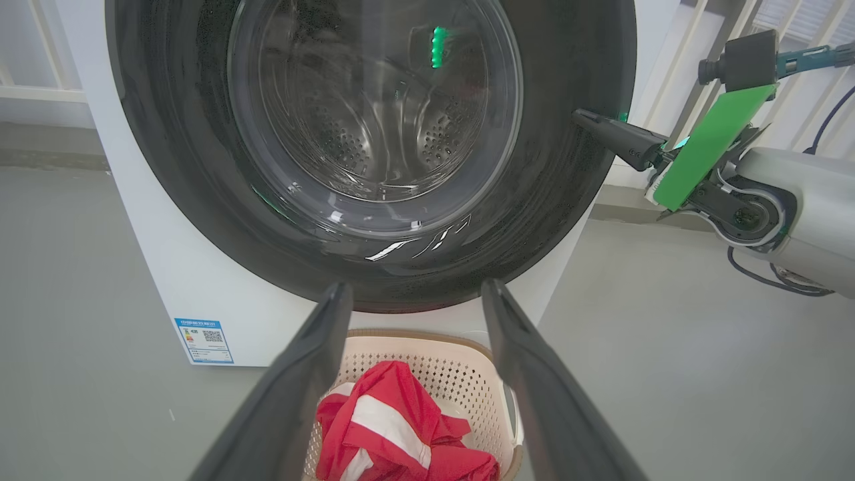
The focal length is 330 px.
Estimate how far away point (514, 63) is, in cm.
33.9
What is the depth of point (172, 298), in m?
0.468
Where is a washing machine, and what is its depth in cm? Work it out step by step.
Location: (343, 141)
Opposite edges: (116, 183), (601, 183)
Size in pixels = 601 - 116 = 485 px
True size ≈ 55.7 cm
Depth = focal length * true size / size in pixels = 330 * 55.7 / 485 = 37.9 cm
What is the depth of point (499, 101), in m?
0.367
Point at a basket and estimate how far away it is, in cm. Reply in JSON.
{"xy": [449, 361], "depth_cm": 54.3}
